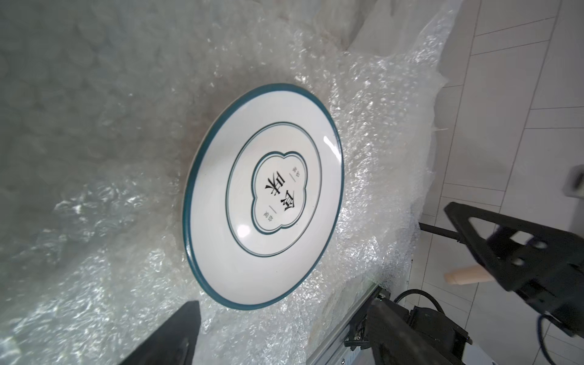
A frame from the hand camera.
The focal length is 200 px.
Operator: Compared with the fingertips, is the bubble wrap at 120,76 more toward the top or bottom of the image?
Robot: top
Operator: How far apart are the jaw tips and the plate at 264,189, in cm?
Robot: 9.3
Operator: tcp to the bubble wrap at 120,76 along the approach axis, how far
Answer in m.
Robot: 0.048
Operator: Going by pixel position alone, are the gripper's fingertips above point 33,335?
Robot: yes
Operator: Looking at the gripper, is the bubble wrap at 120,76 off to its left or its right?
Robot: left
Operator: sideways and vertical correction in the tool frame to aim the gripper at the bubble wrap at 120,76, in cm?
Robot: left by 8.0 and up by 8.8
